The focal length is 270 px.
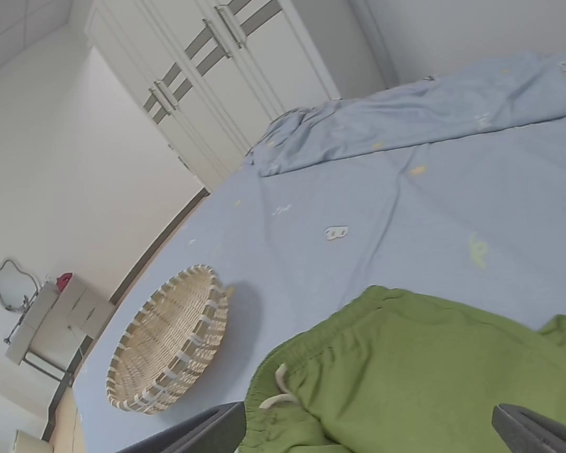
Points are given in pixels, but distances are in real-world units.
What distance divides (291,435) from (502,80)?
719 millimetres

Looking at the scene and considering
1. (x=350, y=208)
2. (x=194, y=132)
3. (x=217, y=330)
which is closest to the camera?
(x=217, y=330)

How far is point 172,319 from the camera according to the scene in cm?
56.0

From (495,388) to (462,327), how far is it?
0.213ft

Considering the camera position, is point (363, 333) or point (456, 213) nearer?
point (363, 333)

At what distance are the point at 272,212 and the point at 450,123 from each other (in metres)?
0.450

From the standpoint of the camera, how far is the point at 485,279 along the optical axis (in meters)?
0.227

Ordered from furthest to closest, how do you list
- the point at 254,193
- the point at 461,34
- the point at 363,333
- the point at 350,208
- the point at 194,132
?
the point at 194,132
the point at 461,34
the point at 254,193
the point at 350,208
the point at 363,333

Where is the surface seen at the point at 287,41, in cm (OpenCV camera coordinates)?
(-2.1, -80.1, 111.7)

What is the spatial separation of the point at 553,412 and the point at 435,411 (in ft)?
0.286

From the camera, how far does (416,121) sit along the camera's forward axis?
0.554 m

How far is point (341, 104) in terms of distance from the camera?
95.0 cm

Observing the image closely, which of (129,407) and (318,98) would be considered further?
(318,98)

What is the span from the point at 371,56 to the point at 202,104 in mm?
1033

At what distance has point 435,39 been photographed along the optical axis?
113.3 cm

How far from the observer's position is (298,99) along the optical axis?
132.0cm

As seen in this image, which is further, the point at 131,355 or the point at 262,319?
the point at 131,355

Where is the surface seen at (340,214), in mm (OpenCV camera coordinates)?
(103, -24, 493)

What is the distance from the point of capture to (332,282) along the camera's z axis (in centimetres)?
37.1

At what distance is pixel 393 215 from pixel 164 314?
1.625 ft

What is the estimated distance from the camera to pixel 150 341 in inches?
20.85

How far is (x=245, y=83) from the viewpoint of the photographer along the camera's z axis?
1416mm

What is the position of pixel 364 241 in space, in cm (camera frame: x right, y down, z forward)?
(12.0, 2.1, 39.5)
